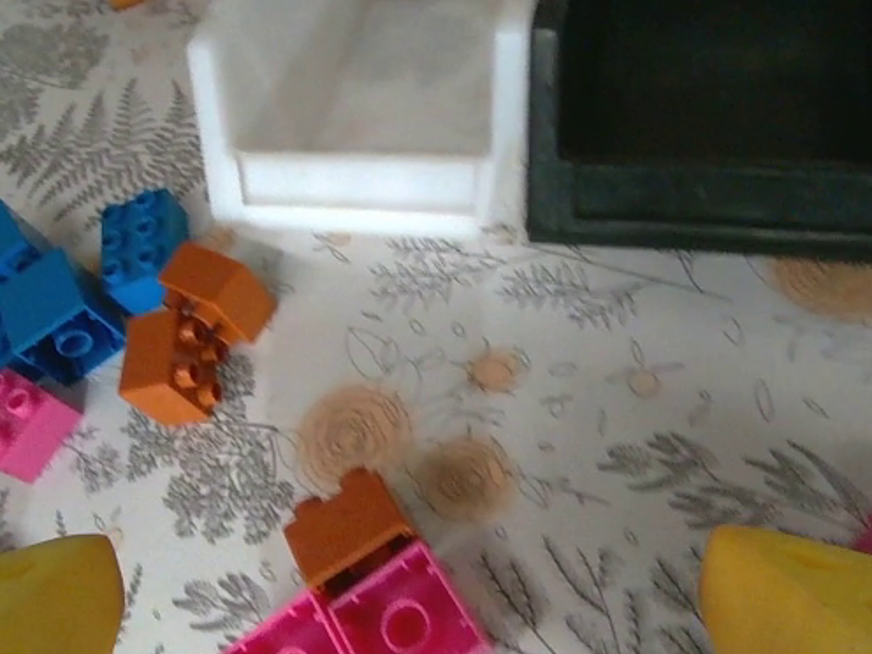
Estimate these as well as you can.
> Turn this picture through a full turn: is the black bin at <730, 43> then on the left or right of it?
right
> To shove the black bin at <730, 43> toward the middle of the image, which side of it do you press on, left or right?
right
